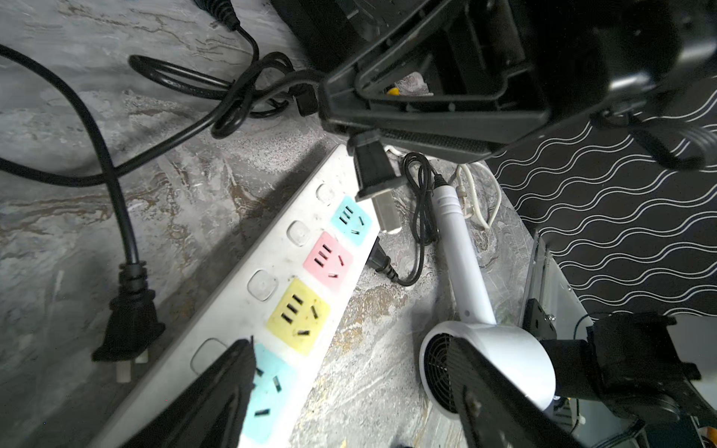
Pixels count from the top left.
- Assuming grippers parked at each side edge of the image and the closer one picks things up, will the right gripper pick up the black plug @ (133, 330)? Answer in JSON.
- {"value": "no"}
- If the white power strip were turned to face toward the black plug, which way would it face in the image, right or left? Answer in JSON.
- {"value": "left"}
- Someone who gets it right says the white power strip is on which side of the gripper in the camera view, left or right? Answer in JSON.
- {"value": "left"}
